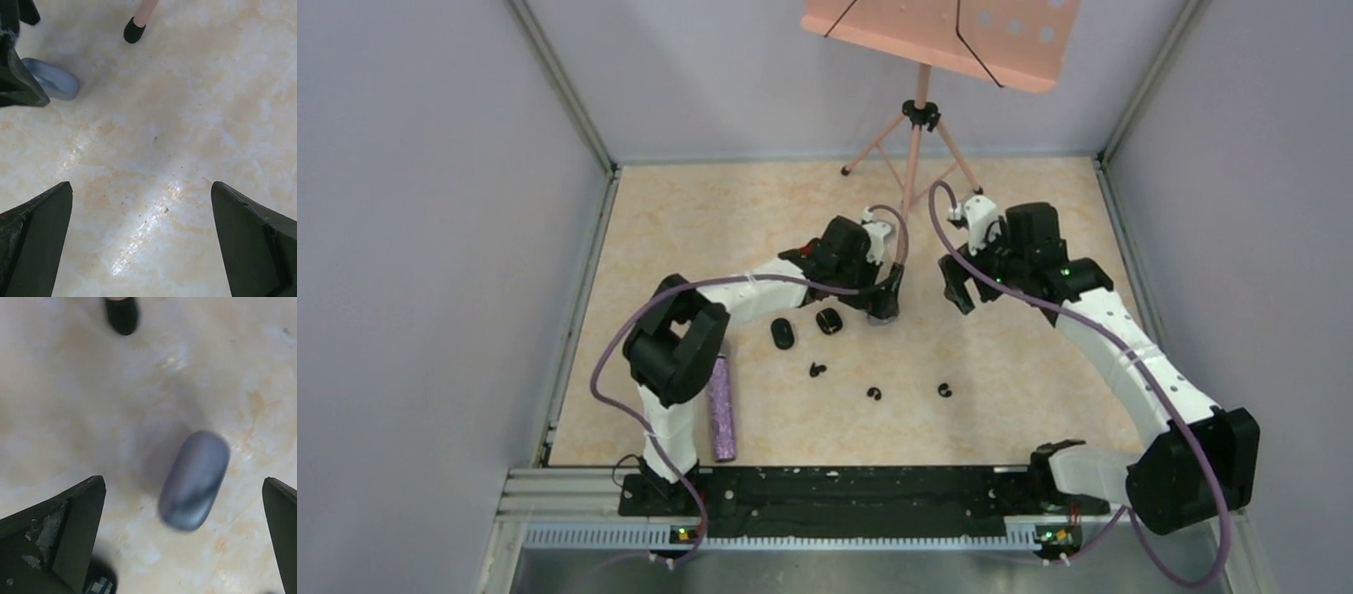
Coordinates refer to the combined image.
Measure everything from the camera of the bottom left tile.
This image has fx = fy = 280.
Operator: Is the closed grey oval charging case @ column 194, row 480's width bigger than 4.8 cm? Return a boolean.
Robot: false
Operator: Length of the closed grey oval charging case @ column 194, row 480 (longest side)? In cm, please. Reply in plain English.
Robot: I'd say 6.2 cm.
